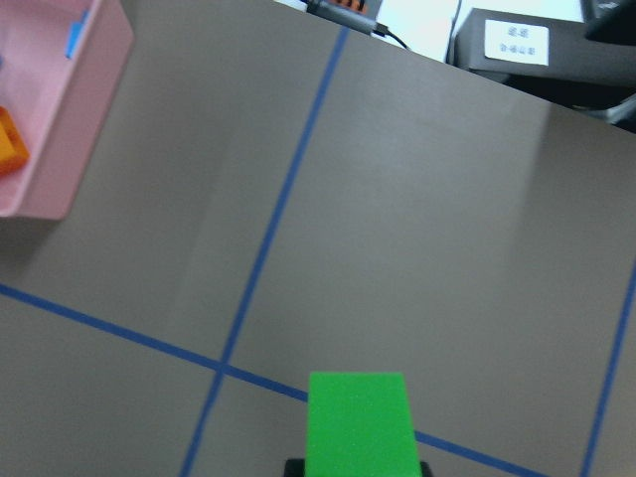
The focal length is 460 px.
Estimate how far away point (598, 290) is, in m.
0.51
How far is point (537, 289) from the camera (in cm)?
50.9
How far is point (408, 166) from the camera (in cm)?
51.5
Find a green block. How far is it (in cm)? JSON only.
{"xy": [361, 436], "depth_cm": 14.2}
